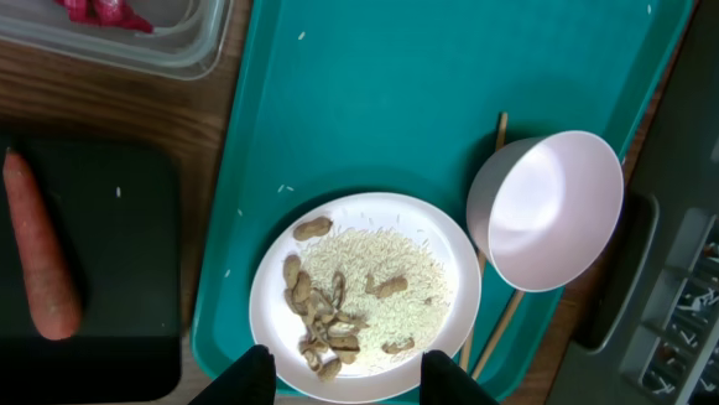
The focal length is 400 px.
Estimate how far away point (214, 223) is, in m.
0.280
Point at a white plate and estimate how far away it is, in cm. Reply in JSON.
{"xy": [365, 211], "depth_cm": 30.6}
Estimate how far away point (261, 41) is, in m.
0.256
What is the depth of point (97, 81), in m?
0.254
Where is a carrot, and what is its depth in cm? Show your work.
Position in the image: (55, 302)
Edges: (23, 157), (62, 339)
Span in the image = √((62 − 23)² + (339 − 157)²) = 186 px
Actual span ≈ 12.3 cm
Depth = focal length × actual span / span in the image = 400 × 12.3 / 186 = 26.5 cm
